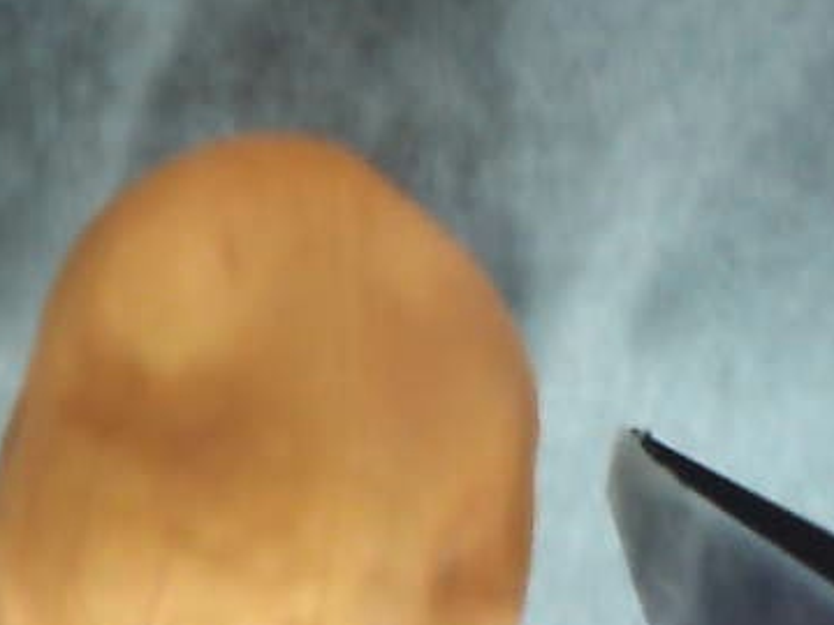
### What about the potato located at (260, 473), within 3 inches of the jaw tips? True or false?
true

